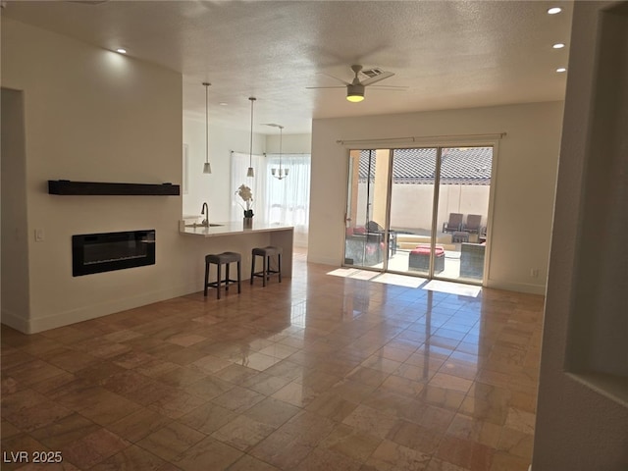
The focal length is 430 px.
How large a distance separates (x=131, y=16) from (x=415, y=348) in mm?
3830

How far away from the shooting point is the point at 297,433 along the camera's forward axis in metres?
2.56

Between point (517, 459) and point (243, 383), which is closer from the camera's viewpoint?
point (517, 459)

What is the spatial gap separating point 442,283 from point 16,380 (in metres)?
5.86

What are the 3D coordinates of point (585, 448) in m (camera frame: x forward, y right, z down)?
(1.87, 1.19, 0.94)

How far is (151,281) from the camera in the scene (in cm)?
523

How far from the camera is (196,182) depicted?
940 centimetres

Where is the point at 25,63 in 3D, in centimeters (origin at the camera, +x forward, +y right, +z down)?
(381, -258, -154)

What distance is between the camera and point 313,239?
847 centimetres

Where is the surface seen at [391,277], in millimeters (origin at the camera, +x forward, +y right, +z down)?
(7418, 1340, 725)

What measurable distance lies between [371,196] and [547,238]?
9.69 ft

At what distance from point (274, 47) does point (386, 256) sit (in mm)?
4649

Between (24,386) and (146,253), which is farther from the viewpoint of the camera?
(146,253)

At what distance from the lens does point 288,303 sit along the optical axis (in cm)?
547

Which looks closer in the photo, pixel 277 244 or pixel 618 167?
pixel 618 167

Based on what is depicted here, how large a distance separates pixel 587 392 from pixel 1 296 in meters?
5.01

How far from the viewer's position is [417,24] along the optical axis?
3.48m

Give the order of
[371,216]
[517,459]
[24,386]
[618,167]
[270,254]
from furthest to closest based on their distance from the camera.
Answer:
[371,216] > [270,254] > [24,386] > [517,459] > [618,167]

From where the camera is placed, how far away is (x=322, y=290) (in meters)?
6.21

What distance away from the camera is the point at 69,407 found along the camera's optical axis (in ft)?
9.05

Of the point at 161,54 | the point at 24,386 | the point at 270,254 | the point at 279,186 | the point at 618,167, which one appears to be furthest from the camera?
the point at 279,186

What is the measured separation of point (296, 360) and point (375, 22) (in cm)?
289

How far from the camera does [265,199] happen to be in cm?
1116
